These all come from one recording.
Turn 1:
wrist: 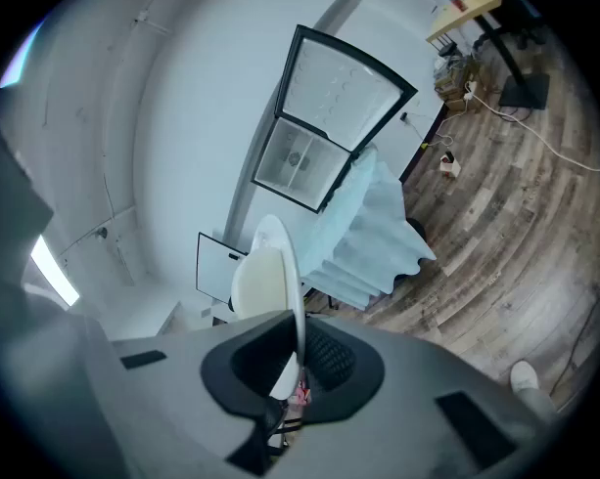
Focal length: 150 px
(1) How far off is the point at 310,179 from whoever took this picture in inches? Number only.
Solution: 38
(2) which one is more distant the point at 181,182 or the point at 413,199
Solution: point at 181,182
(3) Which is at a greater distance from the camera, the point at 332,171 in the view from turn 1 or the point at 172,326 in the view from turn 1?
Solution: point at 172,326 in the view from turn 1
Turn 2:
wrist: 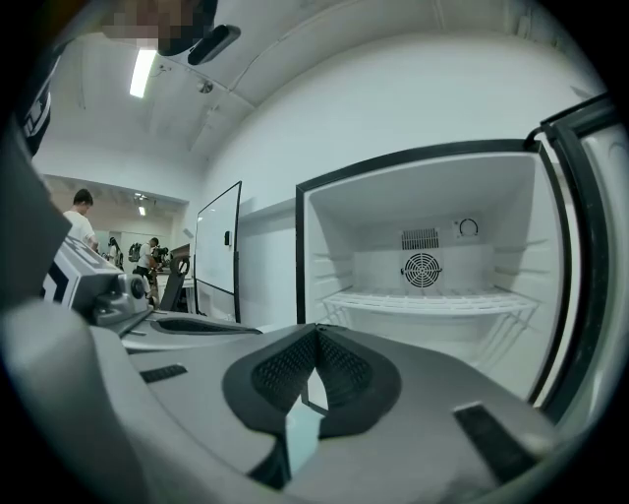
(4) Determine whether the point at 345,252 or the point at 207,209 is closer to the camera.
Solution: point at 345,252
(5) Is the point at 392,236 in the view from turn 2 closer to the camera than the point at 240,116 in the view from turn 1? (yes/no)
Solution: yes
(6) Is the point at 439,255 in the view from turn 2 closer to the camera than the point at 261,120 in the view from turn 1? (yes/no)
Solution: yes
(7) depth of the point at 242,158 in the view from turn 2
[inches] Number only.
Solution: 56
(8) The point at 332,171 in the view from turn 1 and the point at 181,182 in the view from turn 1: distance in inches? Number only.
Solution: 61
